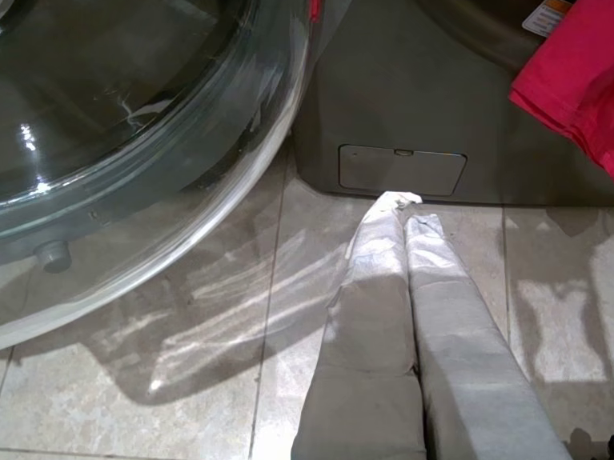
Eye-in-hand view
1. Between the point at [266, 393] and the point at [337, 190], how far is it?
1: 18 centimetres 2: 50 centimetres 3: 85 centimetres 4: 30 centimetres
4
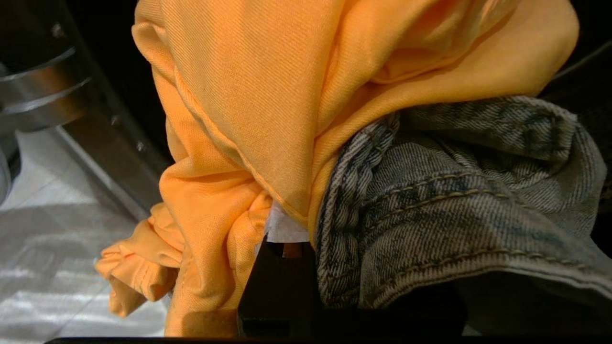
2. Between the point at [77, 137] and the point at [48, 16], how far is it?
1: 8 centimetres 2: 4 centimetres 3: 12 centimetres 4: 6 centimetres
3
